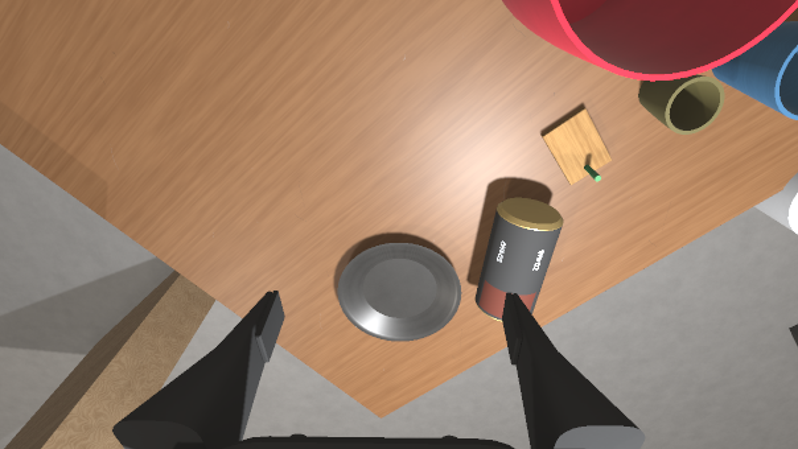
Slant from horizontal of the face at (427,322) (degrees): 27 deg
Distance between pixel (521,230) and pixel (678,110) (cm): 17.3 cm
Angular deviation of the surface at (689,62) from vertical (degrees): 1 deg
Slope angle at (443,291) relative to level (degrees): 26 deg
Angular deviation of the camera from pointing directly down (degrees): 28 deg
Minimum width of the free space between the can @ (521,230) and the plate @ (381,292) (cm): 1.7 cm
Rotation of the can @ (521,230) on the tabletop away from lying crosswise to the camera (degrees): 84 deg
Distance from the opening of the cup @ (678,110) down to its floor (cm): 5.6 cm
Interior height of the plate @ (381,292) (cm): 1.2 cm
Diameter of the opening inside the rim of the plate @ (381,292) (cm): 13.6 cm
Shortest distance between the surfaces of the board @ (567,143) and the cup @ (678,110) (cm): 4.3 cm
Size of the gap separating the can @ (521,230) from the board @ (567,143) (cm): 2.9 cm
